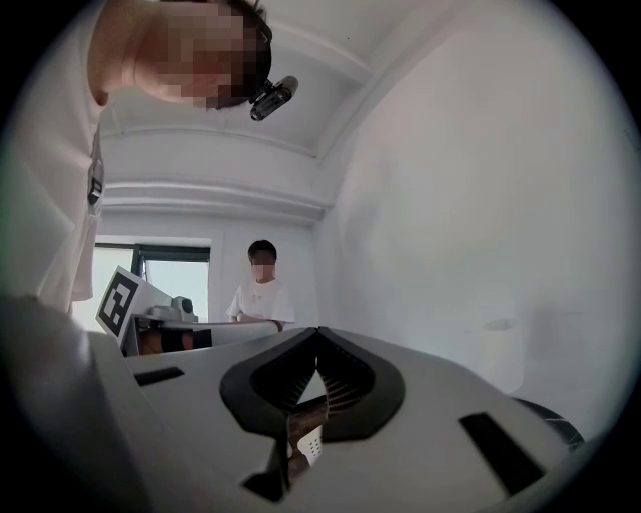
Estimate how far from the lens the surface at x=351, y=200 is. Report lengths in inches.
About 44.7 in.
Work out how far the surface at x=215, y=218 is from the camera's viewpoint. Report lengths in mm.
About 1281 mm.
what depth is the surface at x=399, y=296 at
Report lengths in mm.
About 758 mm.
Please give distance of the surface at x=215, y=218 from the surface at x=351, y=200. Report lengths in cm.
About 126.6 cm.
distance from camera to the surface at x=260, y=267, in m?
About 1.018 m.
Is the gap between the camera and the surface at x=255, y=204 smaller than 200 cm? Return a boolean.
True
